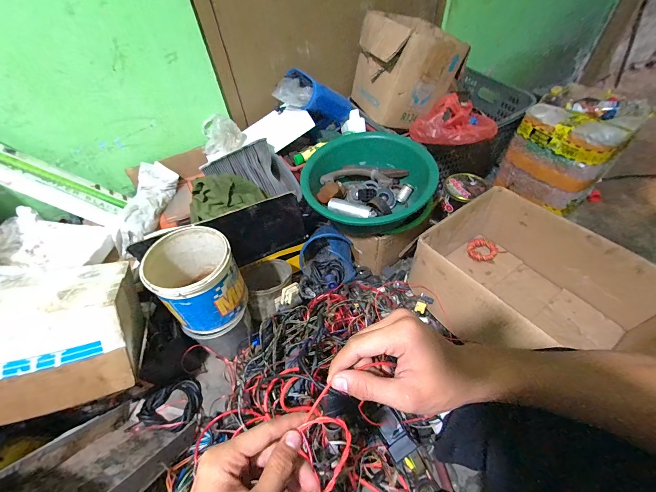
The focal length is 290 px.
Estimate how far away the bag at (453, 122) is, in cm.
85.3
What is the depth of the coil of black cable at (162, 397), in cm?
75.4
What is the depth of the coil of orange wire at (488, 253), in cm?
98.2
